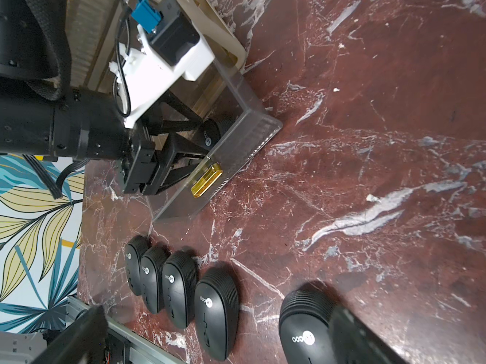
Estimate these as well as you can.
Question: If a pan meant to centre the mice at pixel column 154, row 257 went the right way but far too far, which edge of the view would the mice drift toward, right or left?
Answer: Right

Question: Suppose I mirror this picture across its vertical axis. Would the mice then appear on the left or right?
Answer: Right

